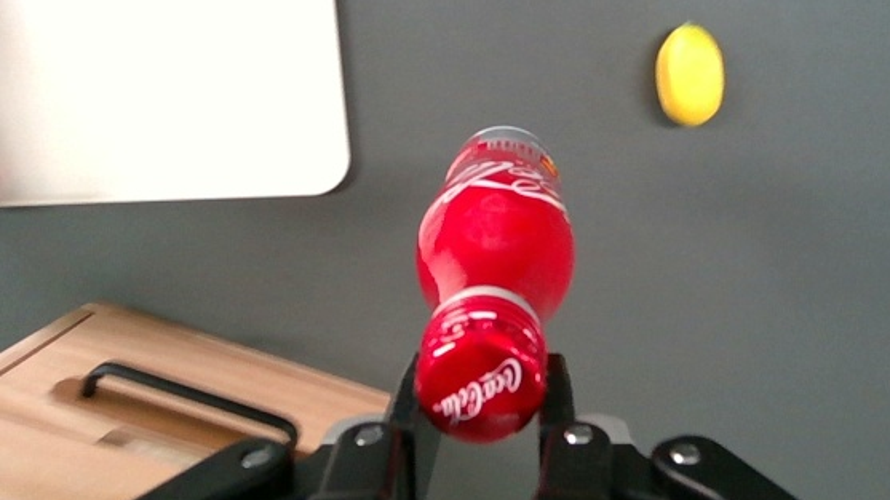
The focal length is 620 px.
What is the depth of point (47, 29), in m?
0.518
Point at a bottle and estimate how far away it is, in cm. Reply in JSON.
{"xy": [496, 254], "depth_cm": 16.4}
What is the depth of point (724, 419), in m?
0.630
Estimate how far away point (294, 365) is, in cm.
59.4
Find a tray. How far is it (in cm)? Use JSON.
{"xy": [171, 55], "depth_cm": 52.7}
